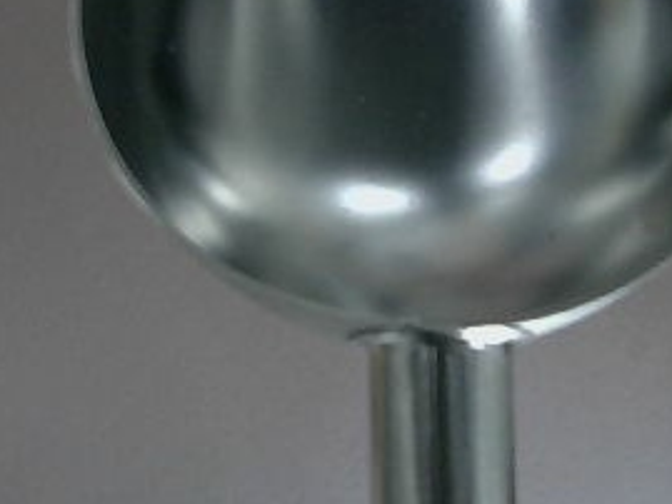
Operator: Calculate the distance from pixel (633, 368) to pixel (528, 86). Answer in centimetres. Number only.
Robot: 40.1
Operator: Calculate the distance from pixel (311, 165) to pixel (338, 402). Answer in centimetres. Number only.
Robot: 36.8
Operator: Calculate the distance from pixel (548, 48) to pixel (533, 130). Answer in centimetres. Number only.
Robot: 0.8
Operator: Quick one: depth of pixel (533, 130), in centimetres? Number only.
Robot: 10.6
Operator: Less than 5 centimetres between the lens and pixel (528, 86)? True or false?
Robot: False.
